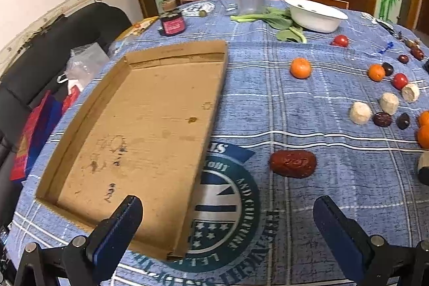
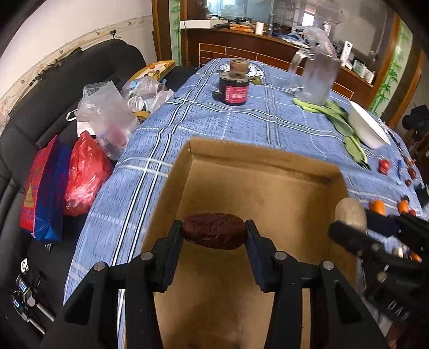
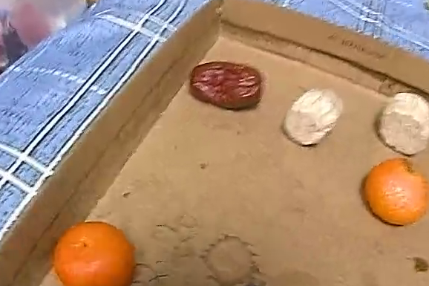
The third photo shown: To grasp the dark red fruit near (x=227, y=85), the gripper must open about 2.8 cm.
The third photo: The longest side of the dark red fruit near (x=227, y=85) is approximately 4.3 cm.
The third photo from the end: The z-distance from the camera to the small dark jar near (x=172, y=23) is 41.1 cm.
